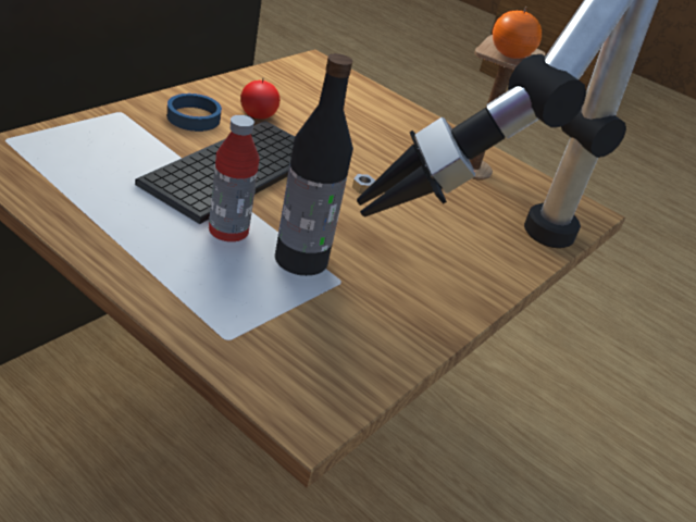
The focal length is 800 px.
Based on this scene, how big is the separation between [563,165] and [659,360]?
1.20m

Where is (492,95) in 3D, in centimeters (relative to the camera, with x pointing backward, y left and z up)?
(-132.2, -24.1, 27.7)

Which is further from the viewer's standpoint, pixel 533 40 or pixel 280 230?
pixel 533 40

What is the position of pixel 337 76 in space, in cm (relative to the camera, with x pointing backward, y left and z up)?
(-93.5, 1.2, 21.7)

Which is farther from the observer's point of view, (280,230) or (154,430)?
(154,430)

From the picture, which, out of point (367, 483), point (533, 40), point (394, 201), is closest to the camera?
point (394, 201)

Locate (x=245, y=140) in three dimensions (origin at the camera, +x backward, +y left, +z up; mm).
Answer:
(-1037, 134, 157)

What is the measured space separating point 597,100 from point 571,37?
19.9 centimetres

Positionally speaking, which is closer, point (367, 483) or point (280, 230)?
point (280, 230)

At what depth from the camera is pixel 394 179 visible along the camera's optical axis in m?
1.04

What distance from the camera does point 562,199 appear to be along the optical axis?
122.6cm

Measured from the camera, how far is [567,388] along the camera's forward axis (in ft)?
6.68

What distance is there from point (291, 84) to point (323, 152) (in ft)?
2.04

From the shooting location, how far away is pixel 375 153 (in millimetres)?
1395

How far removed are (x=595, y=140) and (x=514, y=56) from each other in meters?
0.20

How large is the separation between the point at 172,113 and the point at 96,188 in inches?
9.33

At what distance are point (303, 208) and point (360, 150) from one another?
1.316 ft

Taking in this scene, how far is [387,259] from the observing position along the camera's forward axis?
1.15m

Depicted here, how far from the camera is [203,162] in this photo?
1.23 metres

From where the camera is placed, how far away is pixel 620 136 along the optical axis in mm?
1162

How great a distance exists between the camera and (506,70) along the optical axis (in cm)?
128.9

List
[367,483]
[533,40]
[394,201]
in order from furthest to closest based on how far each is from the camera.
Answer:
[367,483]
[533,40]
[394,201]

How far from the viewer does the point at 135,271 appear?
103.0 cm
